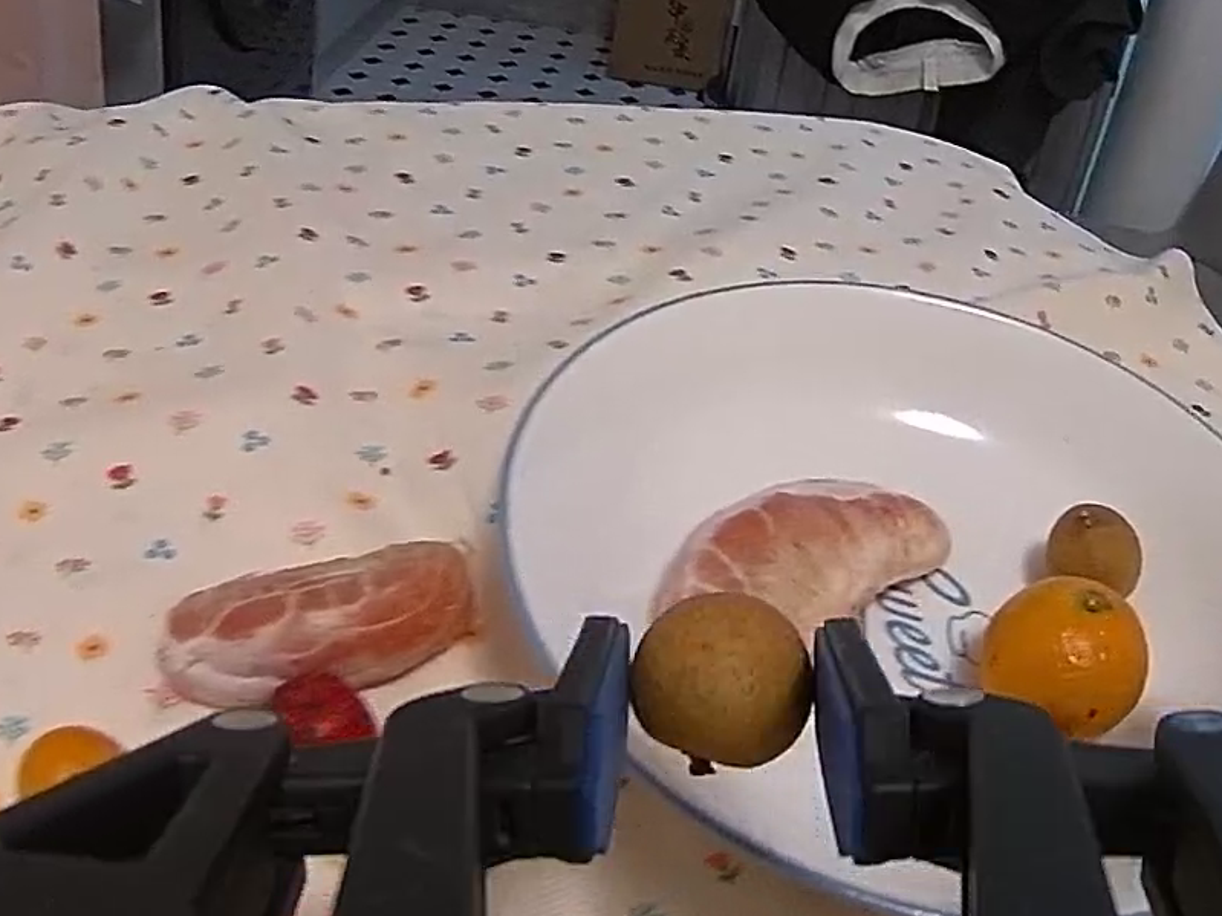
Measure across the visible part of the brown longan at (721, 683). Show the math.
Physical span ≈ 2.2 cm
Edge pixels: (715, 592), (728, 766)
Span in pixels = √((728 − 715)² + (766 − 592)²) = 174 px
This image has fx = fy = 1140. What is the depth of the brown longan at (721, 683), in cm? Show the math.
Distance from the camera = focal length × physical span ÷ span in pixels = 1140 × 2.2 ÷ 174 = 14.4 cm
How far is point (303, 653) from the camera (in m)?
0.22
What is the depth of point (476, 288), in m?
0.37
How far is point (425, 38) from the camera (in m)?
2.47
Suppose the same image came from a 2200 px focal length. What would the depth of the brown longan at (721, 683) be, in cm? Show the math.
Distance from the camera = focal length × physical span ÷ span in pixels = 2200 × 2.2 ÷ 174 = 27.8 cm
